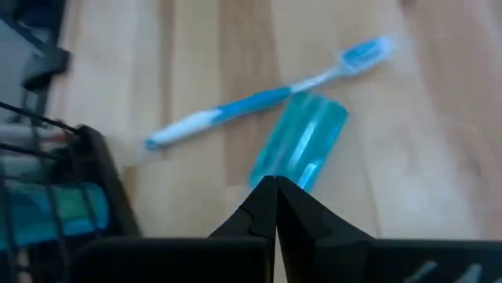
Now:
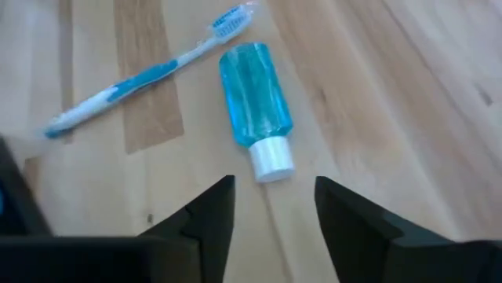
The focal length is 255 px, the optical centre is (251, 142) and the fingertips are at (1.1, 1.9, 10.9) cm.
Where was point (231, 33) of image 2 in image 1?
[362, 67]
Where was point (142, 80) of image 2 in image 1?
[248, 107]
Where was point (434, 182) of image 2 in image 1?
out of view
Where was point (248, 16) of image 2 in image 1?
[386, 52]
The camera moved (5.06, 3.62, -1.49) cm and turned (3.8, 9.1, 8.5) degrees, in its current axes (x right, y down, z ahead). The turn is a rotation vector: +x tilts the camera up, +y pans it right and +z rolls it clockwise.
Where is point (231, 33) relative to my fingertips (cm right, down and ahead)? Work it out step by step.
Same point in image 1: (362, 67)
Lens distortion: small
Without the rotation = (362, 67) rotated by (-3.8, -9.1, -8.5) degrees = (305, 77)
Shift in x = 305 - 231 = 74 px
Pixels from centre = 305 - 251 = 54 px
Depth = (focal length · move right - pixels from centre · move ahead) / shift = (255 · 5.06 - 54 · (-1.49)) / 74 = (1290.3 - (-80.46)) / 74 = 1370.76 / 74 = 18.5 cm
Right of the camera = (x - centre x) · depth / focal length = (231 - 251) · 18.5 / 255 = -1.5 cm
Down from the camera = (y - centre y) · depth / focal length = (33 - 142) · 18.5 / 255 = -7.9 cm
Offset = (right, down, depth) - fingertips = (-1.5, -7.9, 18.5) - (1.1, 1.9, 10.9) = (-2.6, -9.8, 7.6) cm
Between the fingers? no
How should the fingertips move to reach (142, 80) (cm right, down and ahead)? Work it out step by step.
Same point in image 1: (248, 107)
Lens distortion: small
Without the rotation = (248, 107) rotated by (-3.8, -9.1, -8.5) degrees = (203, 128)
Shift in x = 203 - 142 = 61 px
Pixels from centre = 203 - 251 = -48 px
Depth = (focal length · move right - pixels from centre · move ahead) / shift = (255 · 5.06 - (-48) · (-1.49)) / 61 = (1290.3 - 71.52) / 61 = 1218.78 / 61 = 20.0 cm
Right of the camera = (x - centre x) · depth / focal length = (142 - 251) · 20.0 / 255 = -8.5 cm
Down from the camera = (y - centre y) · depth / focal length = (80 - 142) · 20.0 / 255 = -4.9 cm
Offset = (right, down, depth) - fingertips = (-8.5, -4.9, 20.0) - (1.1, 1.9, 10.9) = (-9.6, -6.8, 9.1) cm
Between the fingers? no
